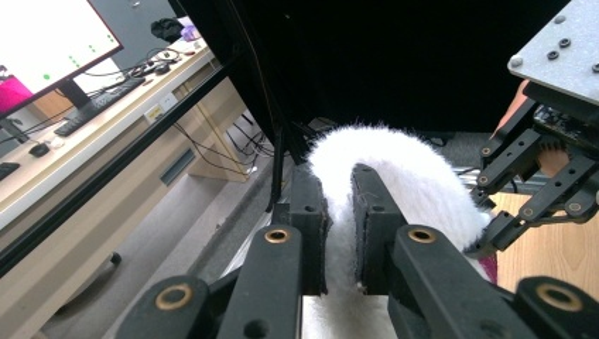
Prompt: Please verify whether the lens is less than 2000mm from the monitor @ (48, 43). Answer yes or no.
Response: Yes

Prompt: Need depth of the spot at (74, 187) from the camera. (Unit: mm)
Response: 1087mm

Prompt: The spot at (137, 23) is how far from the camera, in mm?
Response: 3236mm

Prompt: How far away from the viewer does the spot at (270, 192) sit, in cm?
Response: 164.3cm

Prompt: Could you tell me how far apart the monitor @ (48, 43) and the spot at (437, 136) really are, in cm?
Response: 175.0cm

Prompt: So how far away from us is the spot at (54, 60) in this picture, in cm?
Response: 127.8cm

